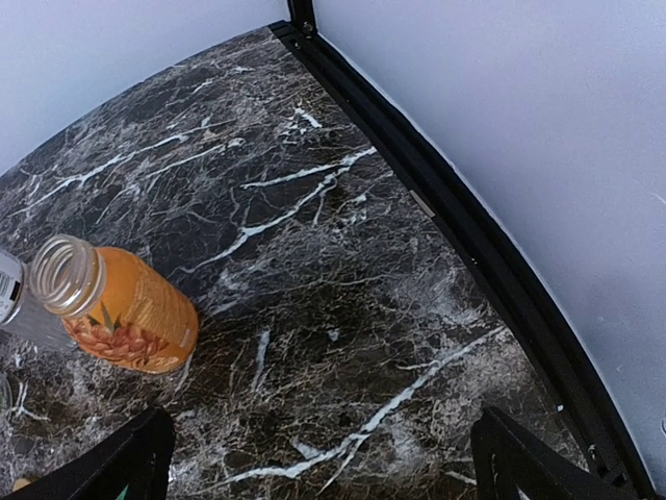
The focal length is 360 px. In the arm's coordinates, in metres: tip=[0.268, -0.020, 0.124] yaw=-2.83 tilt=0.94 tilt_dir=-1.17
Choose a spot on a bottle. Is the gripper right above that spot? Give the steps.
Bottle: at (123, 313)
Spot straight below the gripper: (349, 428)
Gap right in the picture ≈ -0.109 m
Gap up in the picture ≈ 0.050 m
Picture right, in the arm's axes = (cos(yaw), sin(yaw)) = (cos(-2.83), sin(-2.83)) = (-0.952, -0.307)
Picture up, in the arm's axes = (-sin(yaw), cos(yaw)) = (0.307, -0.952)
Move = gap right × picture right + gap up × picture up = -0.109 × (-0.952, -0.307) + 0.050 × (0.307, -0.952) = (0.119, -0.014) m
Target = tip + move = (0.268, -0.020) + (0.119, -0.014) = (0.387, -0.034) m
Length of the move = √(0.119² + (-0.014)²) = 0.120 m
Lined up (within 0.02 m)? 0.120 ≥ 0.02, so no
